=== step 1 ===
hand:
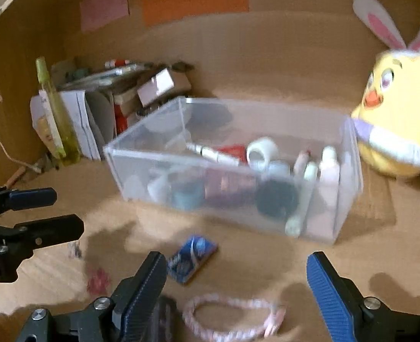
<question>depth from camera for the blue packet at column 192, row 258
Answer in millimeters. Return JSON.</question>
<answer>{"result_mm": 199}</answer>
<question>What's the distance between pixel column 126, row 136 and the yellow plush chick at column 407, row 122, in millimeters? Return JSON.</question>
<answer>{"result_mm": 329}</answer>
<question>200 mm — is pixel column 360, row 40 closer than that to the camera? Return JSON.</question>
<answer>{"result": false}</answer>
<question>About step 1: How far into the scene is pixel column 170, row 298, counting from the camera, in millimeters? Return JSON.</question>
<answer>{"result_mm": 153}</answer>
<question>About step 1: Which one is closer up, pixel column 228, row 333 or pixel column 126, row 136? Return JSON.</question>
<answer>{"result": "pixel column 228, row 333"}</answer>
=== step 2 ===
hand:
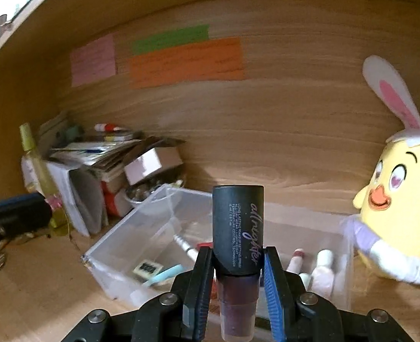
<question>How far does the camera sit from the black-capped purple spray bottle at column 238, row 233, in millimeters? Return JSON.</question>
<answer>{"result_mm": 104}</answer>
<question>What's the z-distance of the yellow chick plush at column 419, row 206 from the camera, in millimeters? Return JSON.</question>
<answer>{"result_mm": 157}</answer>
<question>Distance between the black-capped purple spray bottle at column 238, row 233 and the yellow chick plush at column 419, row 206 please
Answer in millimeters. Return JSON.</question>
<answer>{"result_mm": 193}</answer>
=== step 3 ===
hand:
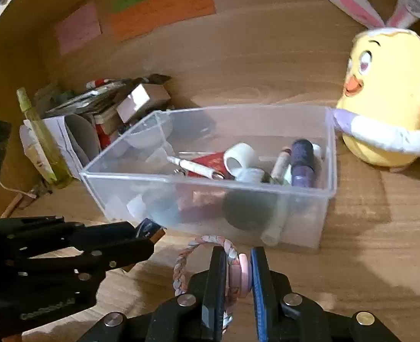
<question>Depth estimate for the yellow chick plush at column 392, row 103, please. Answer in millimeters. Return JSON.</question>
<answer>{"result_mm": 176}</answer>
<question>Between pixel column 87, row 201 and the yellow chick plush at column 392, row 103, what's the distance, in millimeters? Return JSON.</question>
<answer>{"result_mm": 427}</answer>
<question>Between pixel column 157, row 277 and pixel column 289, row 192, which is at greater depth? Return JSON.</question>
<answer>{"result": "pixel column 157, row 277"}</answer>
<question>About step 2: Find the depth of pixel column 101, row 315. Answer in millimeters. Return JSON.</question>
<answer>{"result_mm": 65}</answer>
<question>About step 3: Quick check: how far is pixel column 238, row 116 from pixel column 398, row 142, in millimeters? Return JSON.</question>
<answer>{"result_mm": 197}</answer>
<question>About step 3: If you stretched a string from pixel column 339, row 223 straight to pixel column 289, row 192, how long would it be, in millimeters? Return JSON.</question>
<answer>{"result_mm": 95}</answer>
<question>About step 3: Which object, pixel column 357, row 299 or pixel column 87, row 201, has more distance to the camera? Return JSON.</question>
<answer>{"result": "pixel column 87, row 201"}</answer>
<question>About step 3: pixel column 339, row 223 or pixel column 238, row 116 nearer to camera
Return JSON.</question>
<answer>{"result": "pixel column 339, row 223"}</answer>
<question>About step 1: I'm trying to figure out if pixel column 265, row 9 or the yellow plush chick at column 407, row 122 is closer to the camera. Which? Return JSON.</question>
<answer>{"result": "yellow plush chick at column 407, row 122"}</answer>
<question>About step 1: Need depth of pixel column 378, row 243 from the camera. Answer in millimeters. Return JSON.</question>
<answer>{"result_mm": 182}</answer>
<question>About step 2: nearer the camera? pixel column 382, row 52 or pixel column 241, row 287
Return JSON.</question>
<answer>{"result": "pixel column 241, row 287"}</answer>
